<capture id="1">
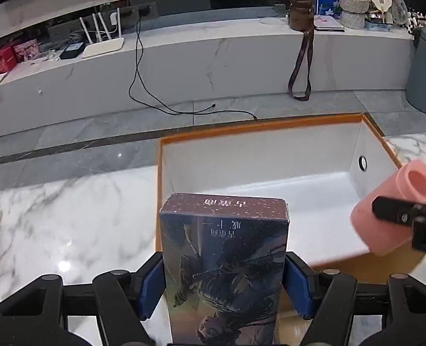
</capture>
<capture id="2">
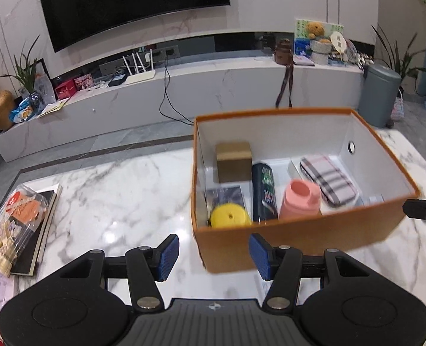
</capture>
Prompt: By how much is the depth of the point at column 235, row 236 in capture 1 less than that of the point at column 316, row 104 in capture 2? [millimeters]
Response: 1207 millimetres

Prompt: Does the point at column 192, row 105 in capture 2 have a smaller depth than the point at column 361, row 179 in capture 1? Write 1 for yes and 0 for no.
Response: 0

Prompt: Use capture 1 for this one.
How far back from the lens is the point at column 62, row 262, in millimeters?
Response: roughly 410 millimetres

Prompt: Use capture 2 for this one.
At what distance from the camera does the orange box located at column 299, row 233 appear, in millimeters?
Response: roughly 207 millimetres

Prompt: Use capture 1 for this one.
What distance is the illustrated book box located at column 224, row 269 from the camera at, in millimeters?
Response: roughly 117 millimetres

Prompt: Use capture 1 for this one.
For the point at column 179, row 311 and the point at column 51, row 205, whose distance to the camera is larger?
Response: the point at column 51, row 205

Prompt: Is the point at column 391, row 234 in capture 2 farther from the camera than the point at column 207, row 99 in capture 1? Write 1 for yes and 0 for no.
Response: 0

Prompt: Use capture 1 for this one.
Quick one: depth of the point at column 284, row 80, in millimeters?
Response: roughly 1369 millimetres

